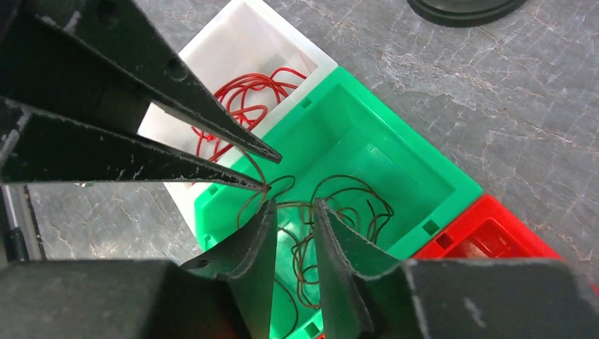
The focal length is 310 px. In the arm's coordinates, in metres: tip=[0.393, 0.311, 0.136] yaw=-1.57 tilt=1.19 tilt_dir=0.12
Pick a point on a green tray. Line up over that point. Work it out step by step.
Green tray: at (340, 135)
Going straight down, the gripper lands at: (336, 228)
Gap right in the image ≈ 0.009 m
Gap up in the image ≈ 0.079 m
Image right, in the arm's axes = (cos(yaw), sin(yaw)) = (cos(-1.57), sin(-1.57)) = (0.001, -1.000)
Image up, in the arm's axes = (-sin(yaw), cos(yaw)) = (1.000, 0.001)
Move = gap right · image right + gap up · image up = 0.009 · (0.001, -1.000) + 0.079 · (1.000, 0.001) = (0.079, -0.009) m
New position = tip + move = (0.393, 0.311) + (0.079, -0.009) = (0.472, 0.302) m
Distance to move = √(0.079² + (-0.009)²) = 0.080 m
Already lined up (within 0.02 m)? 0.080 ≥ 0.02, so no
